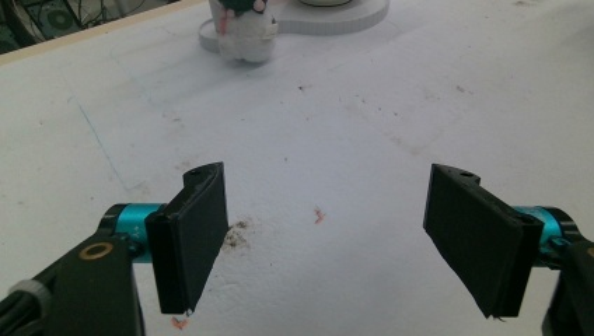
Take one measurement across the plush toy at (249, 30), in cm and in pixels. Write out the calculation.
Physical span ≈ 5.8 cm
Edge pixels: (217, 30), (276, 30)
Span in pixels = 276 − 217 = 59 px
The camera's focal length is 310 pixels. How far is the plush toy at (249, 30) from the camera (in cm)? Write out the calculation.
Depth = focal length × physical span ÷ span in pixels = 310 × 5.8 ÷ 59 = 30.5 cm
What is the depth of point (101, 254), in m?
0.064
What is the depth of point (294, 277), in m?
0.170
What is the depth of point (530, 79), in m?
0.284
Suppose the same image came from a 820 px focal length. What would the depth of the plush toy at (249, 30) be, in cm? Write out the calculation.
Depth = focal length × physical span ÷ span in pixels = 820 × 5.8 ÷ 59 = 80.6 cm
